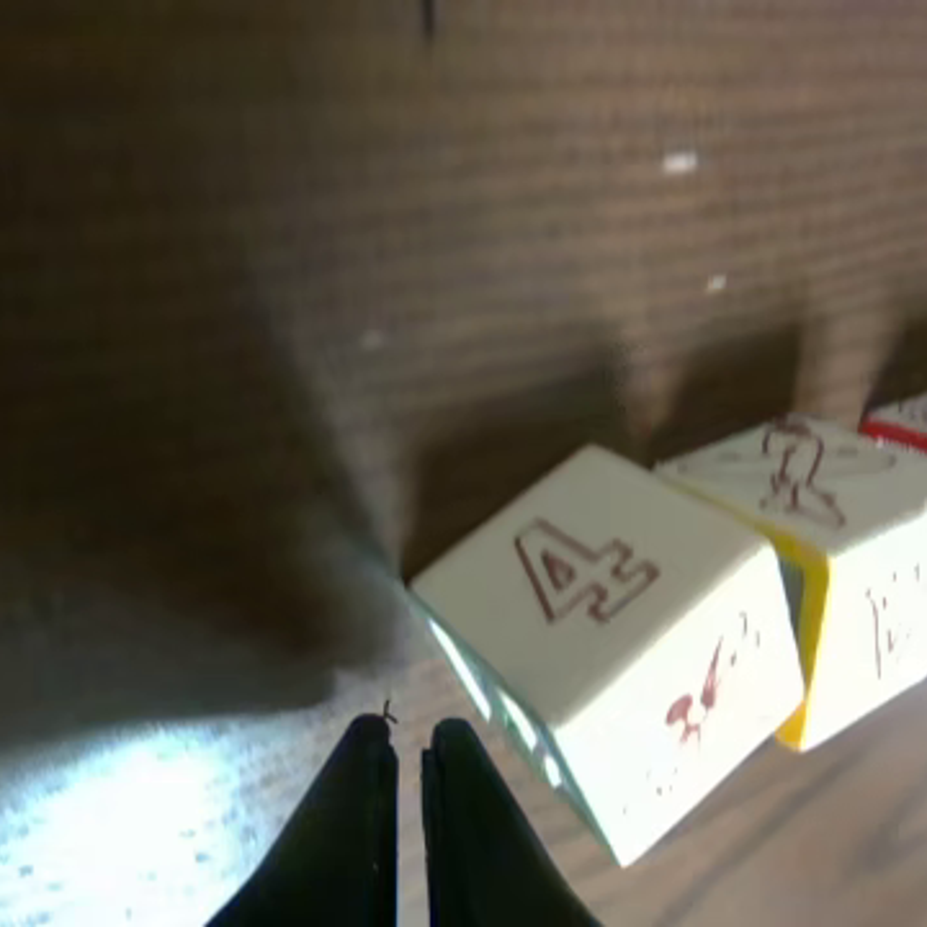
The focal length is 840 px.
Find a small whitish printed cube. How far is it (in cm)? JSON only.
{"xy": [606, 606], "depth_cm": 8.7}
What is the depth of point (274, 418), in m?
0.09
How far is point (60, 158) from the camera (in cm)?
6.8
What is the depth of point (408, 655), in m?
0.11
